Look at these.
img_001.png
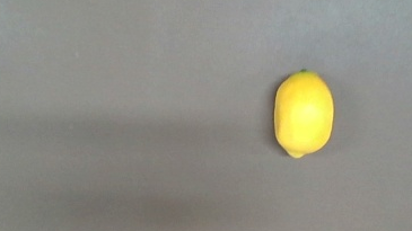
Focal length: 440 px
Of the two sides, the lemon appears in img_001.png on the right.
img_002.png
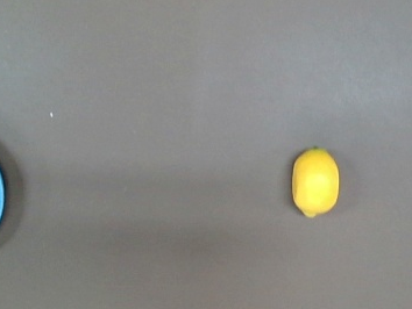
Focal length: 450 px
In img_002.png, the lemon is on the right.
